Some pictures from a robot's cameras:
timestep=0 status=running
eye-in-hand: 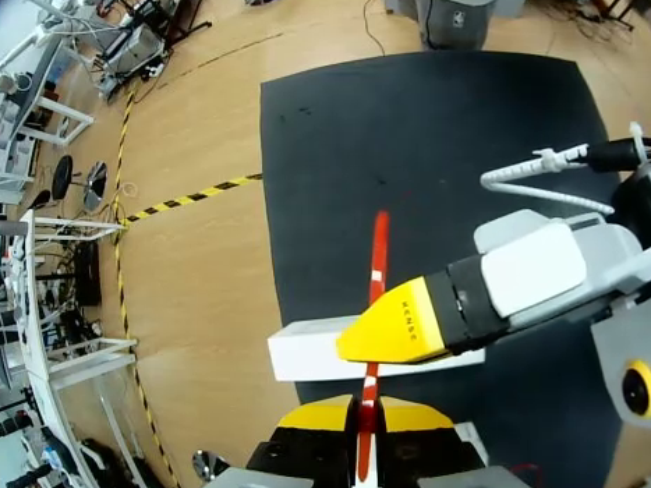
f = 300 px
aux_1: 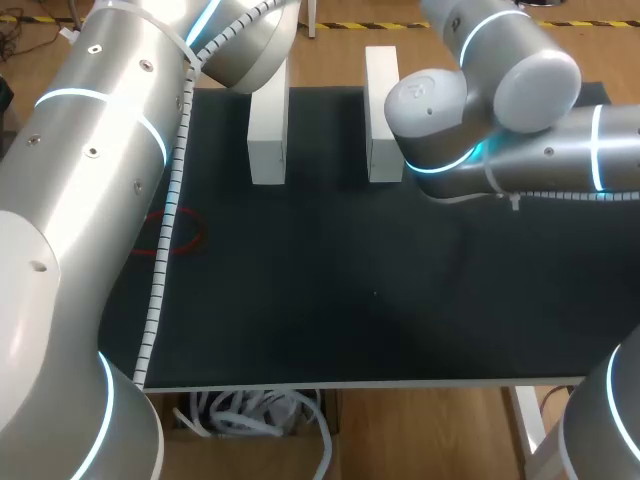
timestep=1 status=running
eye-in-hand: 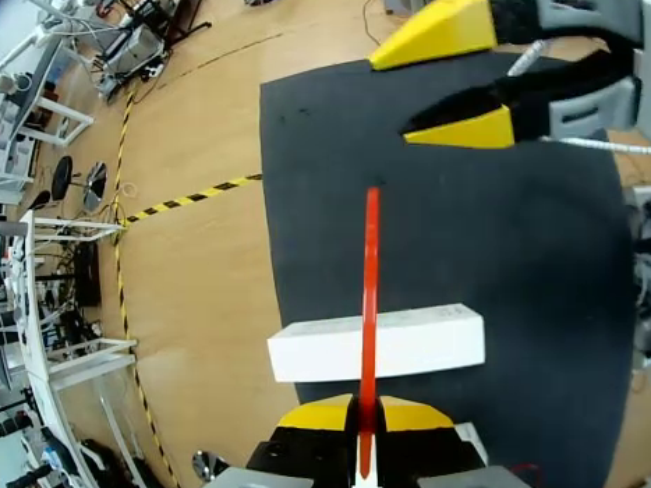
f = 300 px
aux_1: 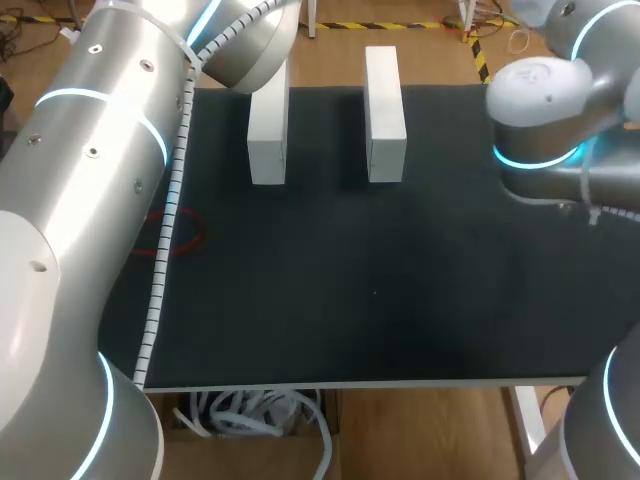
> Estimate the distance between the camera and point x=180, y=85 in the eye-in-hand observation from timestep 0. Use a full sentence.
The depth of point x=180, y=85 in the eye-in-hand observation from timestep 0 is 156.4 cm.
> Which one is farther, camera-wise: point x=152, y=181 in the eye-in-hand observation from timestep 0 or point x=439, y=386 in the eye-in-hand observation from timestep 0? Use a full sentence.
Between point x=152, y=181 in the eye-in-hand observation from timestep 0 and point x=439, y=386 in the eye-in-hand observation from timestep 0, the one lying at greater depth is point x=152, y=181 in the eye-in-hand observation from timestep 0.
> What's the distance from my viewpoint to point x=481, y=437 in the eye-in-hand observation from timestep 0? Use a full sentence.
Relative to the camera, point x=481, y=437 in the eye-in-hand observation from timestep 0 sits at a depth of 39.2 cm.
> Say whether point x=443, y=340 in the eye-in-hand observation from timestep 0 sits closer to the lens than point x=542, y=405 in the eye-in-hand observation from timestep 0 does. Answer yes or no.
yes
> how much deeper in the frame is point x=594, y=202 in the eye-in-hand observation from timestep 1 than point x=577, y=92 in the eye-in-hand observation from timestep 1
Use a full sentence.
The depth gap between point x=577, y=92 in the eye-in-hand observation from timestep 1 and the farther point x=594, y=202 in the eye-in-hand observation from timestep 1 is 28.9 cm.
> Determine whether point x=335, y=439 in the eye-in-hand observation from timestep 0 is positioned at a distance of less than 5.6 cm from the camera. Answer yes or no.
no
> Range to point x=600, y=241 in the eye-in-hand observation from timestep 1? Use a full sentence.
The range from the camera to point x=600, y=241 in the eye-in-hand observation from timestep 1 is 36.2 cm.
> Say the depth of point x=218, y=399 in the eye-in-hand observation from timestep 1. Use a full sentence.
Point x=218, y=399 in the eye-in-hand observation from timestep 1 sits 138.0 cm from the camera.
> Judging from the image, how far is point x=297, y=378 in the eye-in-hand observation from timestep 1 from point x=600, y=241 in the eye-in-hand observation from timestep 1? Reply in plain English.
Straight-line distance, point x=297, y=378 in the eye-in-hand observation from timestep 1 to point x=600, y=241 in the eye-in-hand observation from timestep 1: 56.5 cm.
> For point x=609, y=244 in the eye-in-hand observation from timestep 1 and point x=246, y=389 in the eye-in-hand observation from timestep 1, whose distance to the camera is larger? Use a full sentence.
Between point x=609, y=244 in the eye-in-hand observation from timestep 1 and point x=246, y=389 in the eye-in-hand observation from timestep 1, the object deeper in the scene is point x=246, y=389 in the eye-in-hand observation from timestep 1.
